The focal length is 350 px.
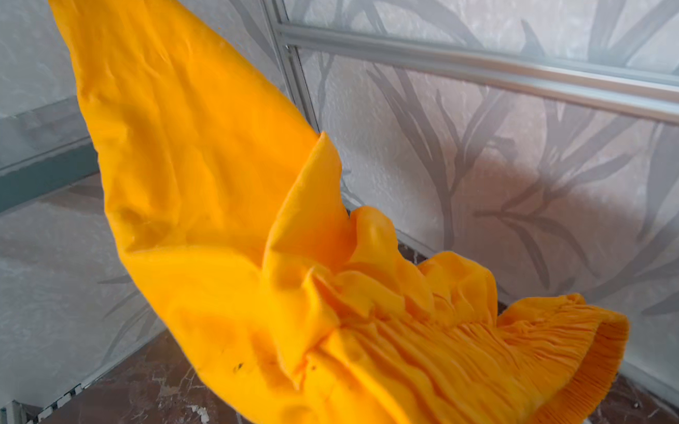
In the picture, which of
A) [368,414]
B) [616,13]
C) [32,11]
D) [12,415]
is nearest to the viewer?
[368,414]

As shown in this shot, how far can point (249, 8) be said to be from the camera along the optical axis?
720 mm

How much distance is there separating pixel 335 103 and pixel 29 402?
0.798m

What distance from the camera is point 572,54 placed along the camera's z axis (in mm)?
358

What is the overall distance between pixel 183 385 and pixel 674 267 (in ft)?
2.503

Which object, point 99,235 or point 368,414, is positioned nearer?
point 368,414

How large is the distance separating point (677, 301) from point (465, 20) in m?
0.433

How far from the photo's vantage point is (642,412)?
417 mm

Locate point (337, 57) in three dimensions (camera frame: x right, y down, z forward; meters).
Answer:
(0.000, -0.273, 0.682)

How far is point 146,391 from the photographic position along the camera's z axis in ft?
2.170

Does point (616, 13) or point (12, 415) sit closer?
point (616, 13)

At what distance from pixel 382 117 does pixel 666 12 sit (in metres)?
0.441

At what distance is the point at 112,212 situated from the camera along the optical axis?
0.208m

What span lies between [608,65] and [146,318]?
3.011 ft

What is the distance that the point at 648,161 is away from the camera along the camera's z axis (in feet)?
1.130

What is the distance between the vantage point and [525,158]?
0.467m

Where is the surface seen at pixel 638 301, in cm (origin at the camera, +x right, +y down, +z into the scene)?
(41.3, 11.7, 42.7)

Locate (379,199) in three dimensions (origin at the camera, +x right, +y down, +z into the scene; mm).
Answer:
(98, -25, 829)

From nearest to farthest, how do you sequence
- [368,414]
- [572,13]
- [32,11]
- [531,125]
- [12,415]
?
[368,414]
[572,13]
[531,125]
[32,11]
[12,415]

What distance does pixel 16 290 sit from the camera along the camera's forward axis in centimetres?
66.7

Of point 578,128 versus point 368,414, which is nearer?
point 368,414

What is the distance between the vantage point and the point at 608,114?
35.7 centimetres

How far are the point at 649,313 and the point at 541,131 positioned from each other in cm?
28.0
